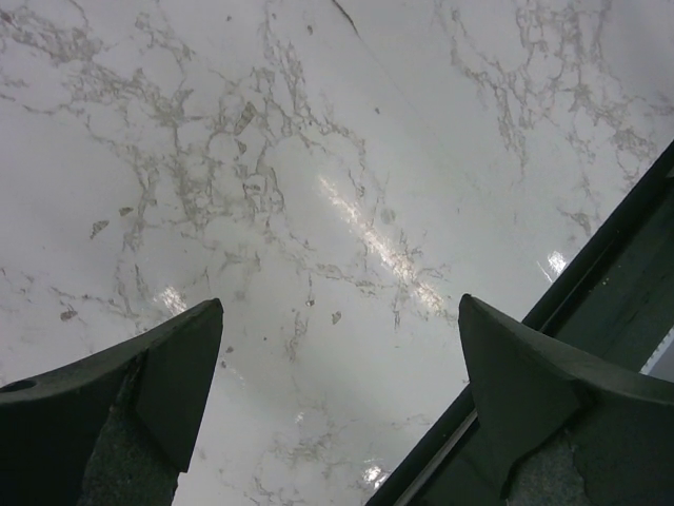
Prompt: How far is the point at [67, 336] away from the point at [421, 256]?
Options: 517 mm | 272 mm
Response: 272 mm

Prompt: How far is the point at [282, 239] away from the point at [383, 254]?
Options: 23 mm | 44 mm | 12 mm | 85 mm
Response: 85 mm

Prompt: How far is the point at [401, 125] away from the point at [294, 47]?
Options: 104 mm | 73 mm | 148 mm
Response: 104 mm

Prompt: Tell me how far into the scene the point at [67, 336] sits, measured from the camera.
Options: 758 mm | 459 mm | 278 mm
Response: 278 mm

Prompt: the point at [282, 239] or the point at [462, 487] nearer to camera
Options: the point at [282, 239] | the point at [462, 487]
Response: the point at [282, 239]

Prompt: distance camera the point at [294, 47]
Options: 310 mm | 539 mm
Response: 310 mm

